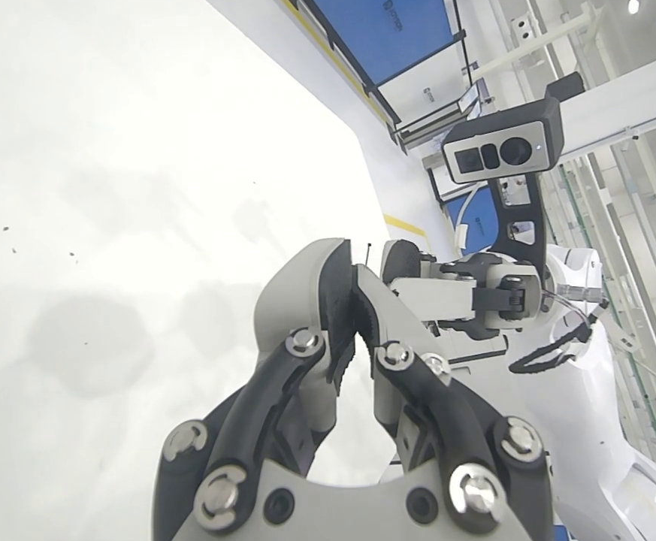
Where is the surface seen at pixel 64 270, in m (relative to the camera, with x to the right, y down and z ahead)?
(-0.143, 0.000, 0.195)

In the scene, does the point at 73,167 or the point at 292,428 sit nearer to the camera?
the point at 292,428

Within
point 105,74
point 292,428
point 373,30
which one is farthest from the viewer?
point 373,30

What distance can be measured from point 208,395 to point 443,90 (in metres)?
3.750

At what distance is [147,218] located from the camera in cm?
24.7

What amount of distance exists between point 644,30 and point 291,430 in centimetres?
543.6

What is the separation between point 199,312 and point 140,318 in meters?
0.045

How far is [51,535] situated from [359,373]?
32.3cm

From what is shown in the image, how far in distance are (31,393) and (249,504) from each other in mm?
164

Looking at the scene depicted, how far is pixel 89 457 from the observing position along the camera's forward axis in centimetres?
17.8

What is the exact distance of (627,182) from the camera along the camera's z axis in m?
3.990

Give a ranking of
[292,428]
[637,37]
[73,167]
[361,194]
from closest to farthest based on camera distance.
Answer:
[292,428]
[73,167]
[361,194]
[637,37]

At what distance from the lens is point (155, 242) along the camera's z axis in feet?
0.809

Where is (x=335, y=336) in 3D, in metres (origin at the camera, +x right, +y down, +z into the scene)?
(0.003, 0.022, 0.110)

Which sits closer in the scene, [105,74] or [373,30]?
[105,74]

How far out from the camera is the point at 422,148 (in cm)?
413.2

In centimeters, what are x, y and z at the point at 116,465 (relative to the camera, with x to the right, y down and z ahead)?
(-11.2, 10.3, 18.7)

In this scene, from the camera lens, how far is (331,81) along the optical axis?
8.048 ft

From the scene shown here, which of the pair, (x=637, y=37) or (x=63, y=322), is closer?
(x=63, y=322)

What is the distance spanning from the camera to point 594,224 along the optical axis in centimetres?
432.0

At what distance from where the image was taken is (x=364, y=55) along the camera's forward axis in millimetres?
2783

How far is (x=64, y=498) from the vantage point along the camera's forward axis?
16.6cm

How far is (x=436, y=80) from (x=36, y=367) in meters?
3.681
